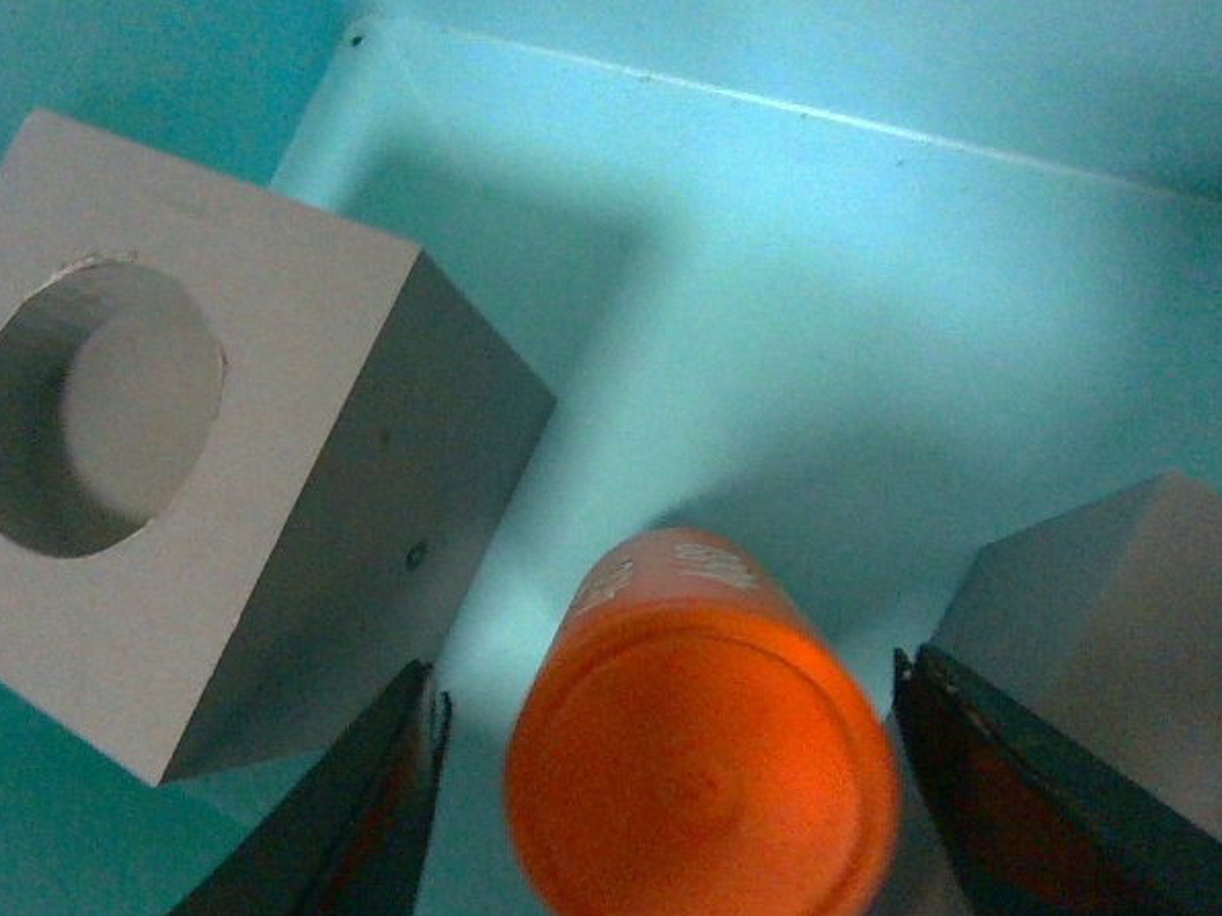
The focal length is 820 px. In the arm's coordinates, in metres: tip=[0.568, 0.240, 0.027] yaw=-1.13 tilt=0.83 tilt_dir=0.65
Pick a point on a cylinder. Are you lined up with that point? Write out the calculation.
Cylinder: at (701, 773)
Going straight down, the gripper lands at: (633, 669)
Error right in the image ≈ 0.009 m
Error up in the image ≈ -0.012 m
Image right, in the arm's axes = (cos(yaw), sin(yaw)) = (cos(-1.13), sin(-1.13)) = (0.427, -0.904)
Image up, in the arm's axes = (-sin(yaw), cos(yaw)) = (0.904, 0.427)
Move = error right · image right + error up · image up = 0.009 · (0.427, -0.904) + (-0.012) · (0.904, 0.427) = (-0.007, -0.013) m
Goal = tip + move = (0.568, 0.240) + (-0.007, -0.013) = (0.561, 0.227) m
Distance to move = √((-0.007)² + (-0.013)²) = 0.015 m
Lined up (within 0.02 m)? 0.015 < 0.02, so yes
